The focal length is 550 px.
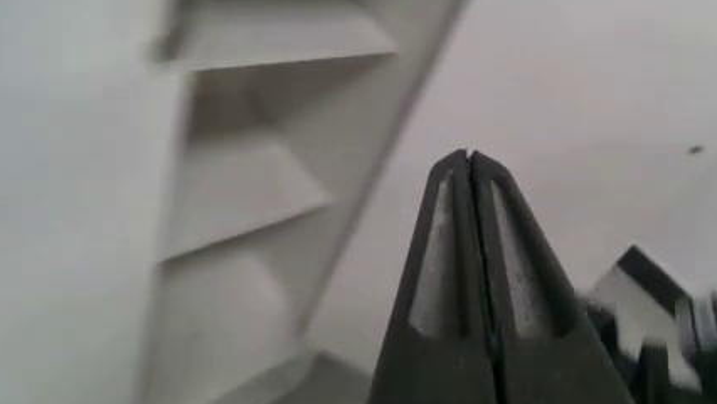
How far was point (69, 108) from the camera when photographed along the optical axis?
0.31m

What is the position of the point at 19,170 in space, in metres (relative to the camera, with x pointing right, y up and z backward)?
(-0.178, 0.017, -0.309)

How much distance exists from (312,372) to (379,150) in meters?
0.45

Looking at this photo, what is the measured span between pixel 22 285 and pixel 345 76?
0.33 m

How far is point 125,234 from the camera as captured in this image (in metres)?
0.38

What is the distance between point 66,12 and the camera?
11.20 inches

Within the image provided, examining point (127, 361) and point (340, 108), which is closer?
point (127, 361)

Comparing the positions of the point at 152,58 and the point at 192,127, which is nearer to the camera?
the point at 152,58

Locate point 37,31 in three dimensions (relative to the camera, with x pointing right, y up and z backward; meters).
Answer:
(-0.153, 0.082, -0.280)

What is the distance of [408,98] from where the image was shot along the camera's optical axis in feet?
1.71

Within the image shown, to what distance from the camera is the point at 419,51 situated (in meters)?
0.50

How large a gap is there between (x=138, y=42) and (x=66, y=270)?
15.2 cm

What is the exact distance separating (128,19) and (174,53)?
33 mm

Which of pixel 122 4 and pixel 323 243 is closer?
pixel 122 4

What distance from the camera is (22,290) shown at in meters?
0.35

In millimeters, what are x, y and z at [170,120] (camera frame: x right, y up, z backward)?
(-117, 51, -358)

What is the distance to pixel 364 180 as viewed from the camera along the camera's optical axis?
58.3 cm

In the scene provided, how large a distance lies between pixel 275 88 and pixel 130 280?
0.29 meters

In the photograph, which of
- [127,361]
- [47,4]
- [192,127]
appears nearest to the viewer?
[47,4]

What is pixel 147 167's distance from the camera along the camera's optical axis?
366 mm

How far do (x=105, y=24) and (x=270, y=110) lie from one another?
1.110 feet

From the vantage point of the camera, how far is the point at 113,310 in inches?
16.27

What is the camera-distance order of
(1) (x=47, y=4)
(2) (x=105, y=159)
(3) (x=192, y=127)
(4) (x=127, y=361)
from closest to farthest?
(1) (x=47, y=4) < (2) (x=105, y=159) < (4) (x=127, y=361) < (3) (x=192, y=127)
